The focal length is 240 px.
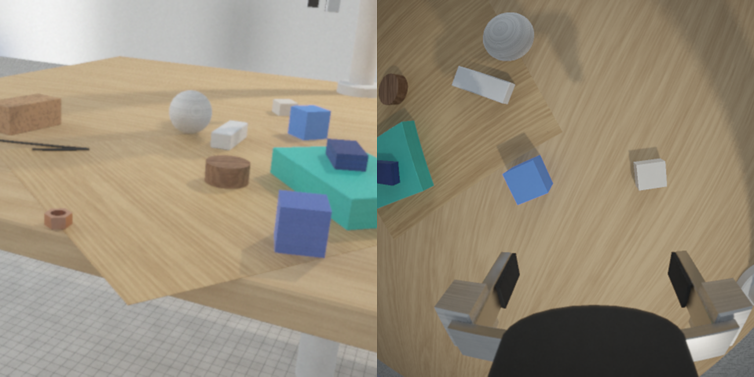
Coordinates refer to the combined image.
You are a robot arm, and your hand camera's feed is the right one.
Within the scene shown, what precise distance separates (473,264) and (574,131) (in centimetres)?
25.3

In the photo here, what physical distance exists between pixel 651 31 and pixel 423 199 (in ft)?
1.268

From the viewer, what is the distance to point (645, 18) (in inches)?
8.87

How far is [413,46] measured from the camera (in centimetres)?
25.7

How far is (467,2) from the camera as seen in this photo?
0.770ft

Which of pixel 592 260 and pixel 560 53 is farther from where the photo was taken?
pixel 592 260

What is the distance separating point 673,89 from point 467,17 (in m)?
0.280

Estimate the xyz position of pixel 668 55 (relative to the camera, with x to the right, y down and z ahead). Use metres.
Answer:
(0.120, -0.159, 0.236)

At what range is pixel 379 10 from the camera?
9.38 inches

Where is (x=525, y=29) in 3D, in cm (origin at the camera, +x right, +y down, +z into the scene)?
(-4.3, -16.1, 20.5)

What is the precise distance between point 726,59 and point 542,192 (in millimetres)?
286

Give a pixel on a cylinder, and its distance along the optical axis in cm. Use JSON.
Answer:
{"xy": [393, 90], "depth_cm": 25.6}

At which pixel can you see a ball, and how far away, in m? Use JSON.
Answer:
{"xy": [508, 36], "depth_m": 0.200}

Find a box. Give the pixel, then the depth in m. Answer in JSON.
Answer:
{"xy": [397, 150], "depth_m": 0.272}

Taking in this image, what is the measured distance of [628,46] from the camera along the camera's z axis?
0.784 ft

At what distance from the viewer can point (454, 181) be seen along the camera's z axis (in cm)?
30.7

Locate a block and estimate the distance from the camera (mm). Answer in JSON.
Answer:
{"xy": [528, 180], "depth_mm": 256}

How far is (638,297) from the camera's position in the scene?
1.098ft

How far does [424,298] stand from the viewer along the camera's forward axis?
0.388 m
